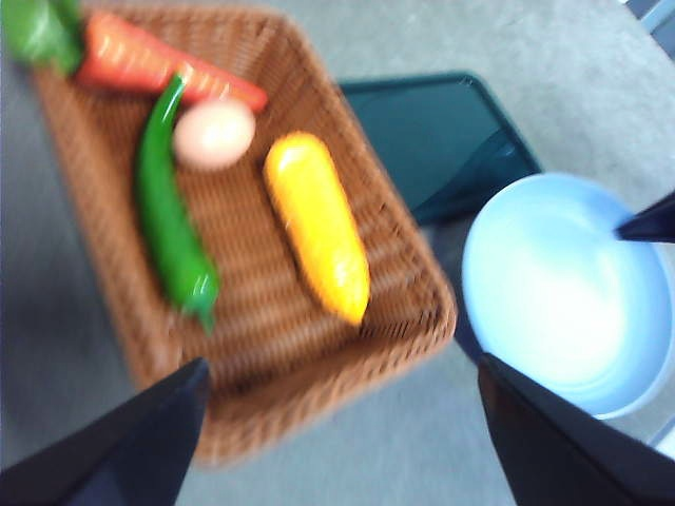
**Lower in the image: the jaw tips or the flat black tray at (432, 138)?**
the jaw tips

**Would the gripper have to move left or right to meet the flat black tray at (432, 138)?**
right

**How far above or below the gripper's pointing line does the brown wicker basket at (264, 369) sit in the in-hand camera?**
104 millimeters down

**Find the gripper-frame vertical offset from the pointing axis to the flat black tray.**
10 millimeters up

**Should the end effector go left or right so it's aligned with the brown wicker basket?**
left

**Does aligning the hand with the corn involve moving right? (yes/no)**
no

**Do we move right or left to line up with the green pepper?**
left

